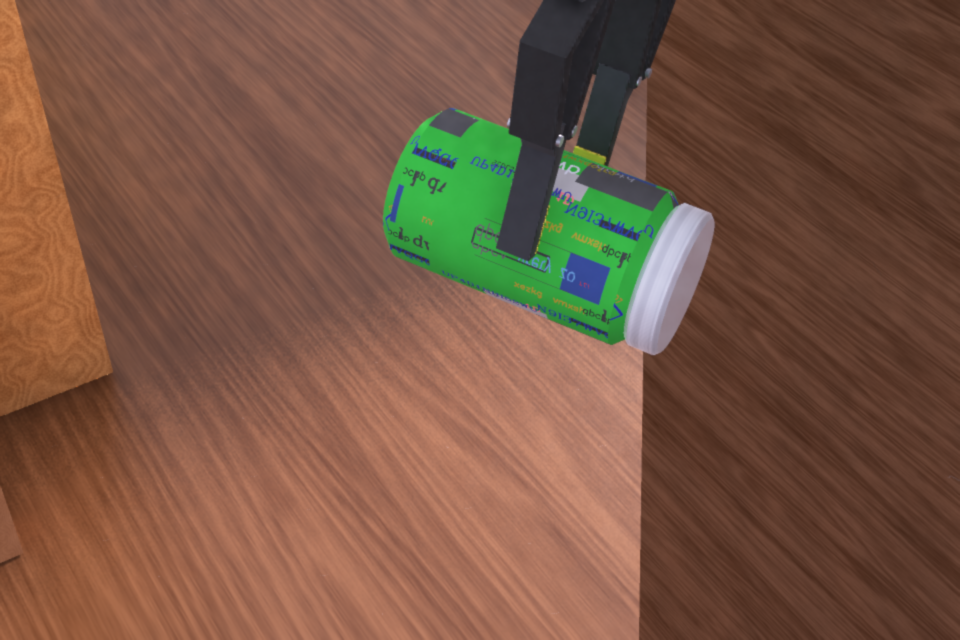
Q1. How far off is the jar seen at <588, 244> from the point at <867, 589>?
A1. Estimated: 16.1 inches.

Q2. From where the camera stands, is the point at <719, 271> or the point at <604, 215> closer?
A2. The nearer one is the point at <604, 215>.

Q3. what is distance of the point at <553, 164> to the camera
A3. The point at <553, 164> sits about 24.3 inches away.

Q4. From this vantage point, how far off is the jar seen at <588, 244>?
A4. Close to 25.2 inches.

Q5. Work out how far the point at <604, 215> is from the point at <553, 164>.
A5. approx 1.5 inches

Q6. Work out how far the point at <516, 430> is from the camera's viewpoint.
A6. That's 75.1 inches.

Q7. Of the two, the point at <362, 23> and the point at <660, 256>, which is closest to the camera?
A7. The nearer one is the point at <660, 256>.

